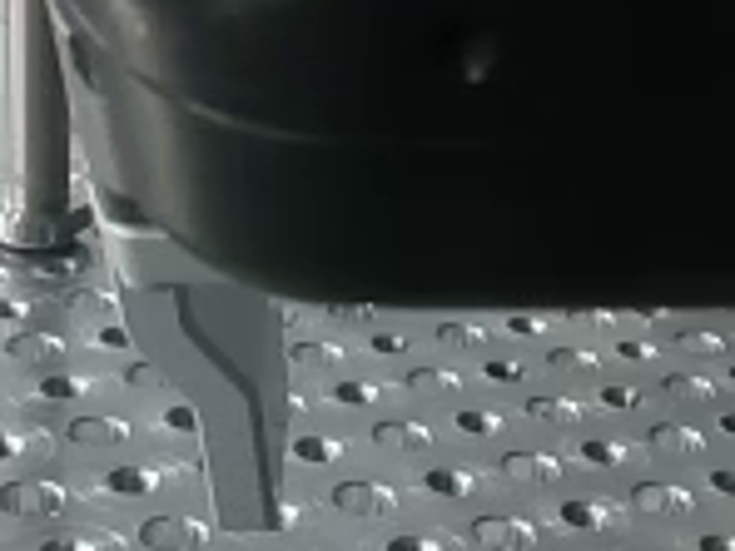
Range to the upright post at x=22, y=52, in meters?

~0.261 meters

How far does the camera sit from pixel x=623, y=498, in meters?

~0.216 meters

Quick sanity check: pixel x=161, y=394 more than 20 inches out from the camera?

nope

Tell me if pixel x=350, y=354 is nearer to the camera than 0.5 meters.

yep

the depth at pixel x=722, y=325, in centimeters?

~27.8 centimeters

